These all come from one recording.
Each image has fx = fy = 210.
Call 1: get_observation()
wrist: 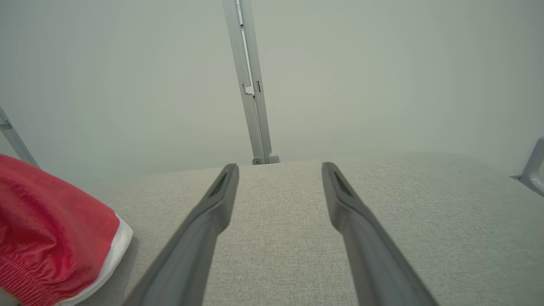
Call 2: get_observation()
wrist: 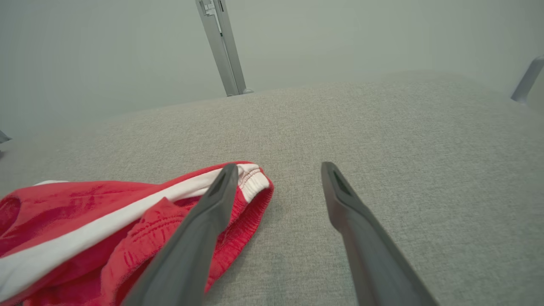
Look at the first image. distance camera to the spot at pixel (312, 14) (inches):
23
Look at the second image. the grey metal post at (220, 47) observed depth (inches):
24
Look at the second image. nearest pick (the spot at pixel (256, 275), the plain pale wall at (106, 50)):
spot at pixel (256, 275)
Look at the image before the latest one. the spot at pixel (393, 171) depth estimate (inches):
15
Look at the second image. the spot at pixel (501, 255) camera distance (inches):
5
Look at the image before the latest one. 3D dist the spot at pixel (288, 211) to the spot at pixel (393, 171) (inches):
8
